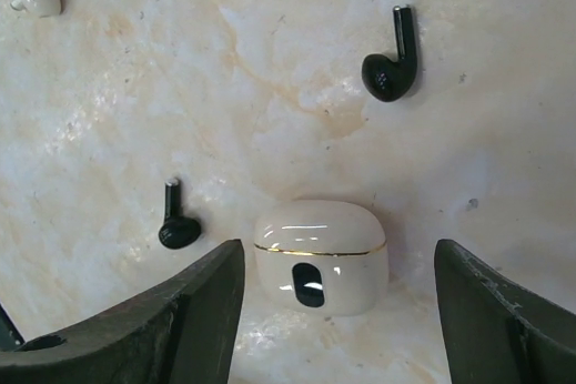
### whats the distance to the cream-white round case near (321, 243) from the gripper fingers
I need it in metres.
0.026

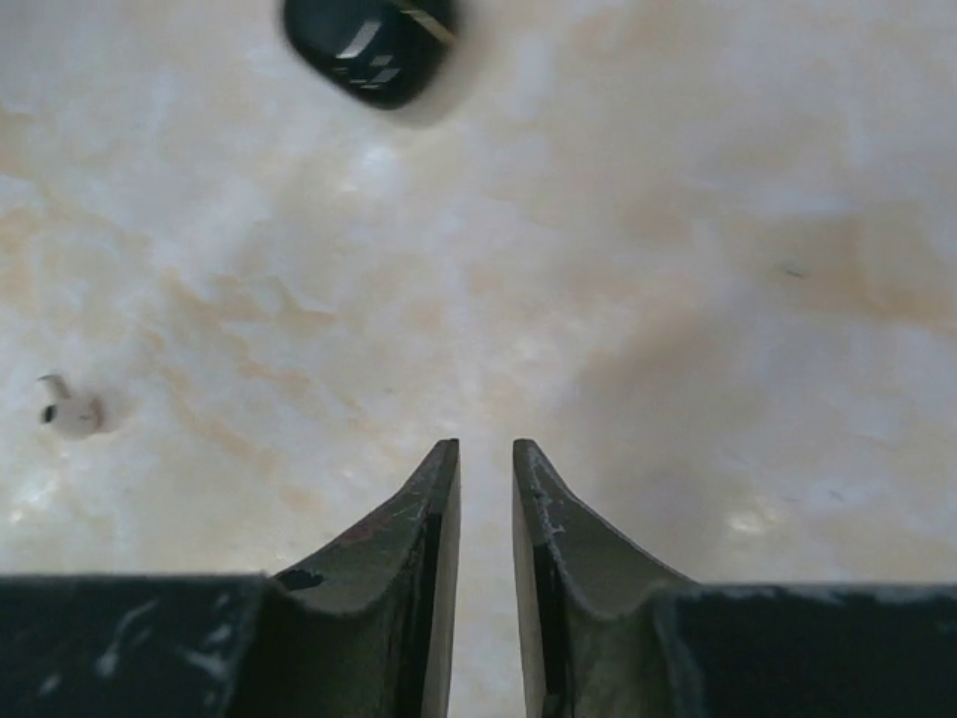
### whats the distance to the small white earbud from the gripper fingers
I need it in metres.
0.185

